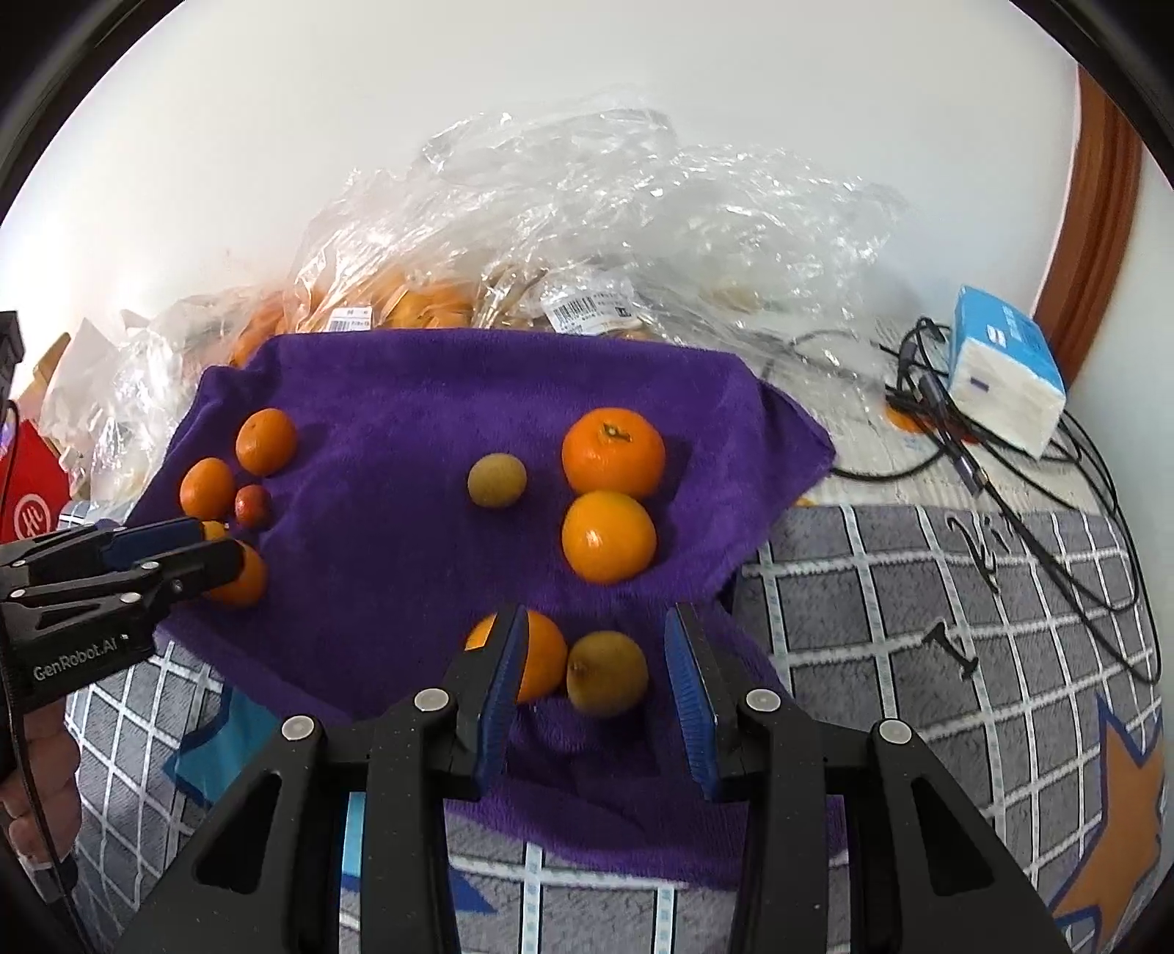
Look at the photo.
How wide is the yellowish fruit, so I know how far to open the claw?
about 1.0 inches
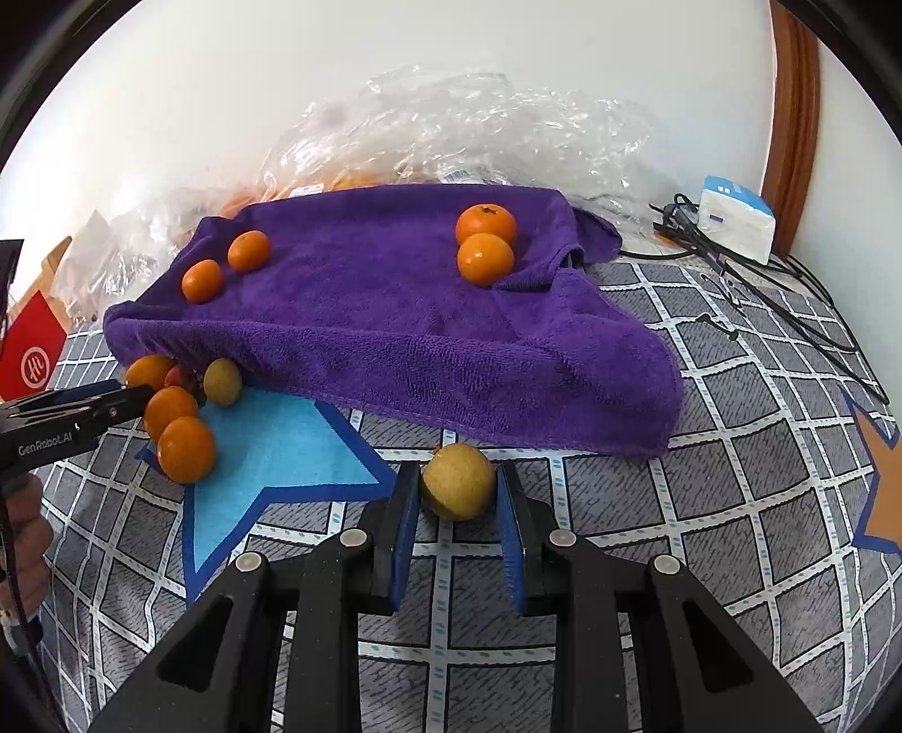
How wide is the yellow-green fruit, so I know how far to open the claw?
about 1.0 inches
